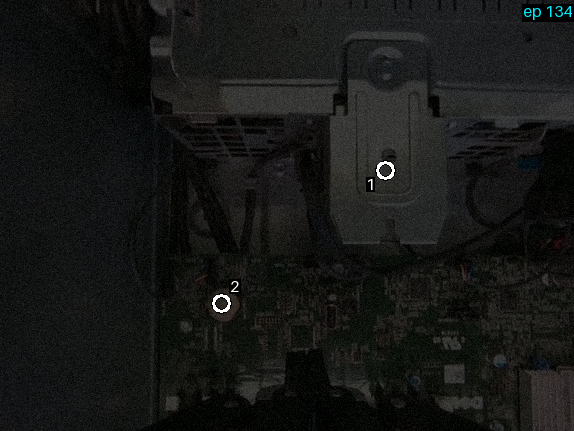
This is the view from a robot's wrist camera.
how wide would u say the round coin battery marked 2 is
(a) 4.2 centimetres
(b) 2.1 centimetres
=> b
